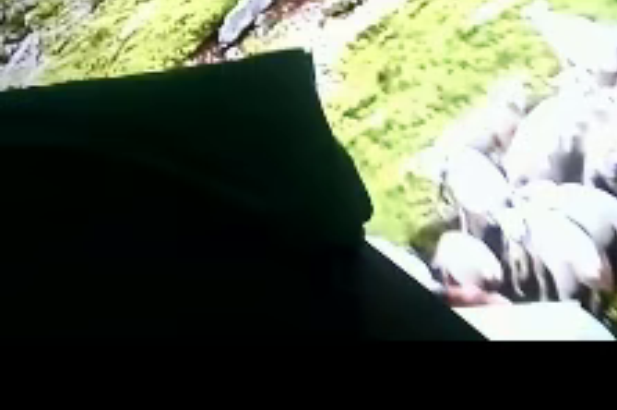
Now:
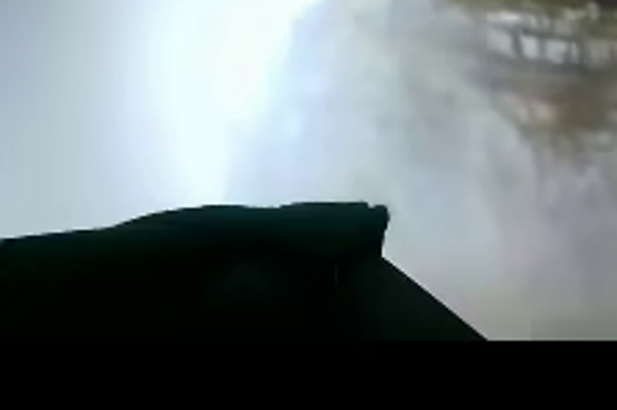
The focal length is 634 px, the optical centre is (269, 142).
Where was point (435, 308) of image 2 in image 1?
on the gripper
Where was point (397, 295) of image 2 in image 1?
on the gripper
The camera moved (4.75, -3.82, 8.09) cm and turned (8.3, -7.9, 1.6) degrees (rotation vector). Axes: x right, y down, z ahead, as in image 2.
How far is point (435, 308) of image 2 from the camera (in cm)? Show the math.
Match in image 1: it moves with the camera, so can't triangulate
Estimated depth ≈ 11.4 cm
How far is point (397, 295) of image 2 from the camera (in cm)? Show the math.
Match in image 1: it moves with the camera, so can't triangulate
Estimated depth ≈ 11.8 cm
